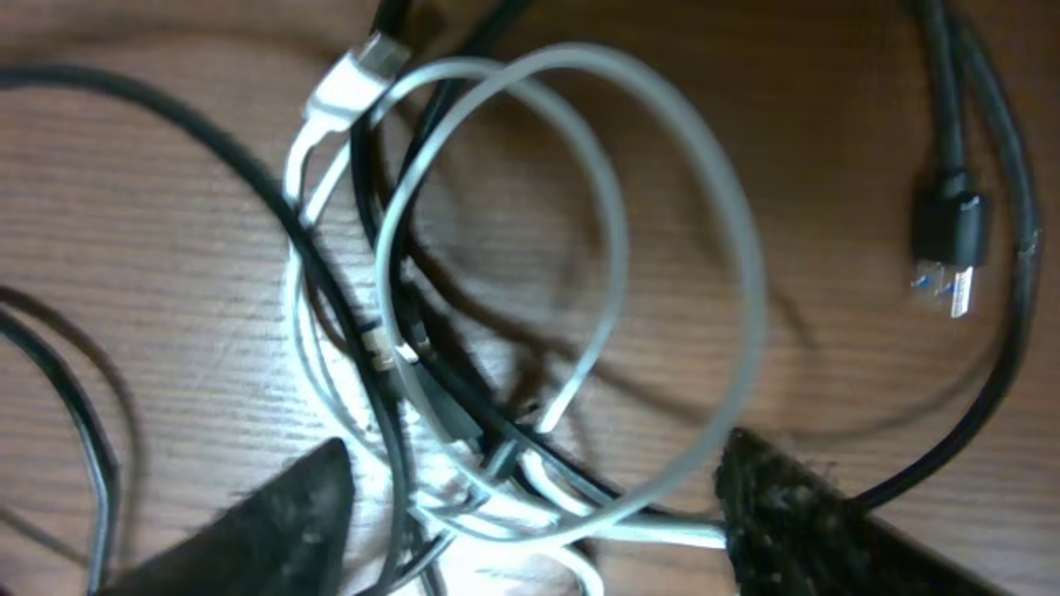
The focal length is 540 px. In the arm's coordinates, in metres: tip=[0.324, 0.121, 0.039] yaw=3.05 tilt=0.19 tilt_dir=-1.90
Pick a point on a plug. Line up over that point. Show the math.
Plug: pixel (951, 214)
Spot straight below the gripper: (517, 380)
Offset right in the image ≈ 0.102 m
Offset up in the image ≈ 0.046 m
Image right, in the arm's axes = (cos(yaw), sin(yaw)) = (cos(3.05), sin(3.05)) = (-0.996, 0.091)
Image up, in the arm's axes = (-sin(yaw), cos(yaw)) = (-0.091, -0.996)
Move = offset right * image right + offset up * image up = 0.102 * (-0.996, 0.091) + 0.046 * (-0.091, -0.996) = (-0.106, -0.037) m
Goal = tip + move = (0.324, 0.121) + (-0.106, -0.037) = (0.218, 0.084) m
Length of the move = sqrt((-0.106)^2 + (-0.037)^2) = 0.112 m
Lined up to begin with (within 0.02 m)? 0.112 >= 0.02, so no
